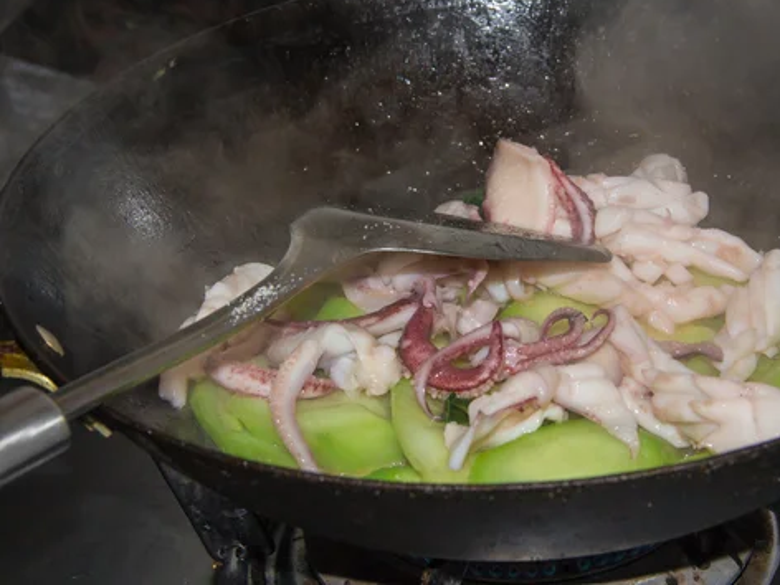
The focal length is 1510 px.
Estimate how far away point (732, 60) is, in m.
0.61
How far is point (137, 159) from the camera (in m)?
0.56
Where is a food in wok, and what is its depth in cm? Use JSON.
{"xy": [536, 342], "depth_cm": 51.6}
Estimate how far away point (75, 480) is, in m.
0.59
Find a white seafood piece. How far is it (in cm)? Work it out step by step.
Pixel: (541, 407)
Edges: (445, 430), (618, 394)
Apparent size = sqrt((618 - 445)^2 + (430 - 394)^2) = 177 px
True size: about 5.8 cm
Distance = focal length * true size / apparent size = 1510 * 5.8 / 177 = 49.5 cm
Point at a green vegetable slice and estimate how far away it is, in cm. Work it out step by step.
Pixel: (569, 455)
Edges: (475, 461), (688, 453)
Apparent size = sqrt((688 - 475)^2 + (461 - 453)^2) = 213 px
True size: about 6.8 cm
Distance = focal length * true size / apparent size = 1510 * 6.8 / 213 = 48.2 cm
